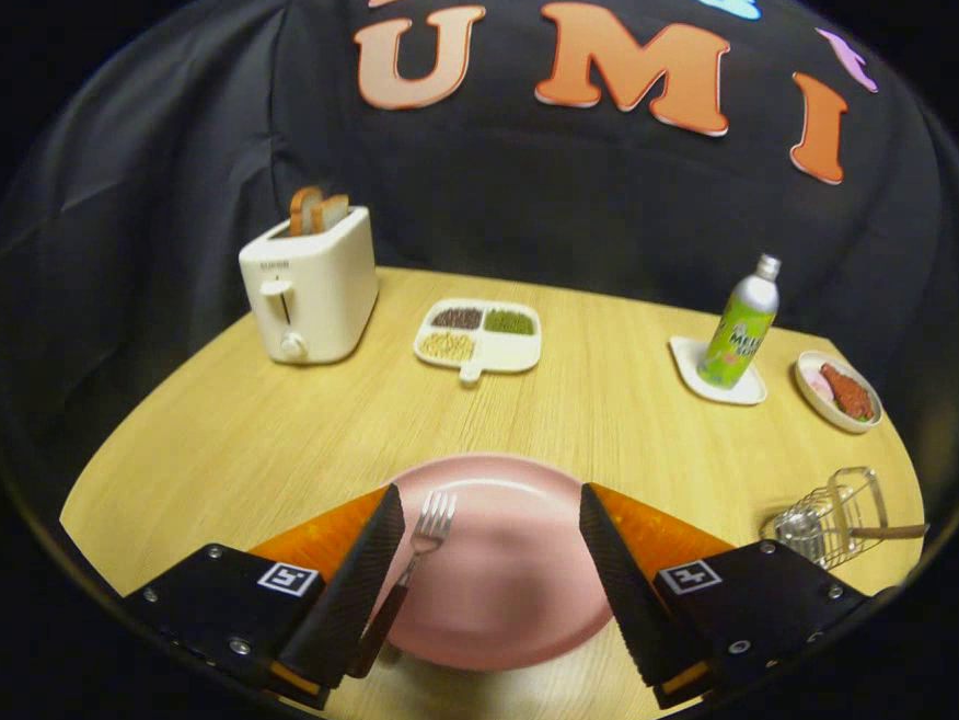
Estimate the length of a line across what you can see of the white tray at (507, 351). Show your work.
Real size ≈ 16.3 cm
Edge pixels: (416, 336), (540, 348)
Apparent size = √((540 - 416)² + (348 - 336)²) = 125 px
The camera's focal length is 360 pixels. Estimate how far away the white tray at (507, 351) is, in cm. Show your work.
Depth = focal length × real size / apparent size = 360 × 16.3 / 125 = 46.9 cm
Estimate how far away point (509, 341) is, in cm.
46.6
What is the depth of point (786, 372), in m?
0.431
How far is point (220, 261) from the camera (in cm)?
68.4
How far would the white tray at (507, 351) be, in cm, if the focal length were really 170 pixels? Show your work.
Depth = focal length × real size / apparent size = 170 × 16.3 / 125 = 22.2 cm
